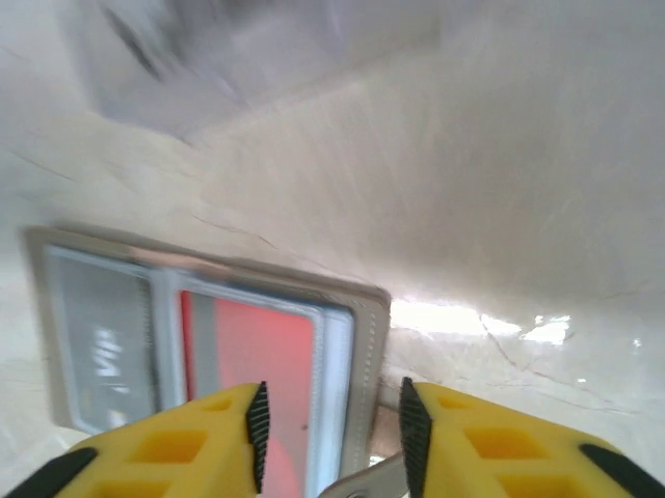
### Could you estimate how far pixel (51, 156) is from the camera, in inches?
6.5 inches.

### I'm wondering how far pixel (215, 354) is from pixel (51, 156). (Unit: inches)
It comes to 4.2 inches.

### Estimate the extra distance from the camera to pixel (215, 354) compared with pixel (403, 54). (Unit: inches)
That's about 1.6 inches.

### How far is pixel (580, 196) from me, looking through this camera, in inches?
Depth: 4.2 inches.

### How far is pixel (186, 232) from where the picture was taken, in inches?
Depth: 6.0 inches.

### Depth of pixel (442, 77) from the viewer, in inches?
The camera is 4.3 inches from pixel (442, 77).

### Could you estimate how far pixel (128, 338) is from the camera, in inches?
Pixel (128, 338) sits about 6.5 inches away.

### Calculate the distance from pixel (442, 77) to pixel (186, 232). (Unit: inches)
4.0 inches

